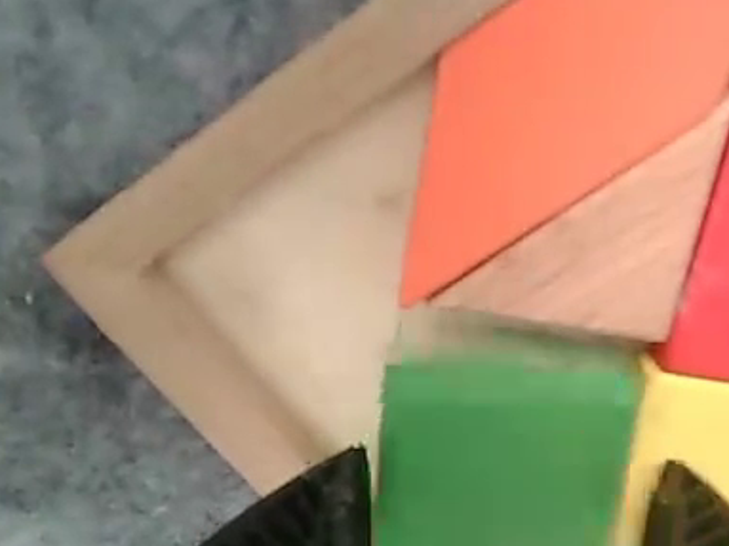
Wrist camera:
### camera to the tray at (233, 153) distance pls
Around 120 millimeters

### From this vantage point, how far off is the point at (202, 187)?
Around 122 millimeters

### What's the depth to the point at (682, 324)?
Around 118 millimeters

### For this image, determine the depth of the point at (570, 12).
Around 106 millimeters

### Could you check if the point at (284, 195) is closer to the camera than 230 millimeters?
Yes

